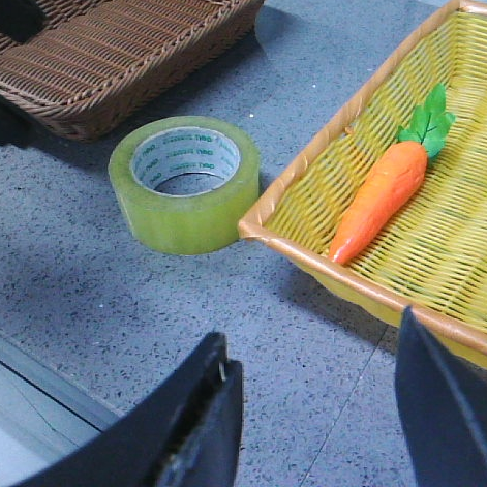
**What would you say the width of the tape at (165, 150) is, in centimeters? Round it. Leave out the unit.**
10

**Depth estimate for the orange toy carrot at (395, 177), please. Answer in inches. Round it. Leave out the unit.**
15

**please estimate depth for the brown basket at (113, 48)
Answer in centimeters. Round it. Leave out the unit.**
56

